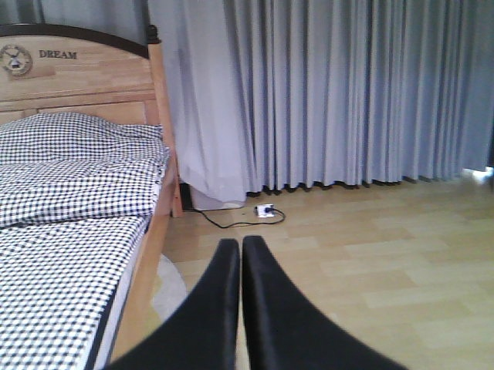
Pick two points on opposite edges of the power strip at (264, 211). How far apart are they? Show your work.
True size: about 11.9 cm
Edges: (254, 211), (273, 211)
Apparent size = 273 - 254 = 19 px
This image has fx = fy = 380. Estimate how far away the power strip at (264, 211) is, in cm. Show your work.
Distance = focal length * true size / apparent size = 380 * 11.9 / 19 = 238.0 cm
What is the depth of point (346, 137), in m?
2.544
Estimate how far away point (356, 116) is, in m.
2.476
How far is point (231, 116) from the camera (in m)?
2.299
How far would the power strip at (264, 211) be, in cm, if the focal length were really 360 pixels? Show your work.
Distance = focal length * true size / apparent size = 360 * 11.9 / 19 = 225.5 cm
